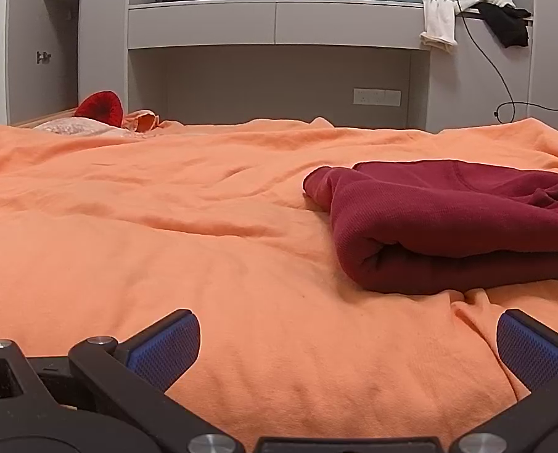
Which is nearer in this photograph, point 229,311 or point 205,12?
point 229,311

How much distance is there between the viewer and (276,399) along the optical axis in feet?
0.667

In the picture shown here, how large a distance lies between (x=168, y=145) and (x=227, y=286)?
0.449m

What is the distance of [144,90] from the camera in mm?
2185

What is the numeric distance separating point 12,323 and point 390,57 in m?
2.389

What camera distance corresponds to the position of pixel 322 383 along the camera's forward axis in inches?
8.09

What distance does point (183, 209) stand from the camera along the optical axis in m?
0.448

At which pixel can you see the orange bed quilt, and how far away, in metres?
(97,240), 0.333 metres

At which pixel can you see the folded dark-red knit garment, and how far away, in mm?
(467, 225), 256 mm

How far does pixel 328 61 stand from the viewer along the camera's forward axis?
7.733 ft

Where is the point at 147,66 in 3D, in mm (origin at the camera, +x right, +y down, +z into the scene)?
(-682, -783, 2188)

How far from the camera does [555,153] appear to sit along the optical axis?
619 millimetres

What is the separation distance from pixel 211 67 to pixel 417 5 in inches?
46.23

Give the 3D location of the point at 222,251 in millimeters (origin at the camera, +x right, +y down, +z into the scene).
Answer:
(-42, 18, 339)

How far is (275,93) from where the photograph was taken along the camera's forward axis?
2.453m

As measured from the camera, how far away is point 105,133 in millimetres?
1102

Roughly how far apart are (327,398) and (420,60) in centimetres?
213.1

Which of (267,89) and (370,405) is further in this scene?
(267,89)

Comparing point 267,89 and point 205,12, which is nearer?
point 205,12
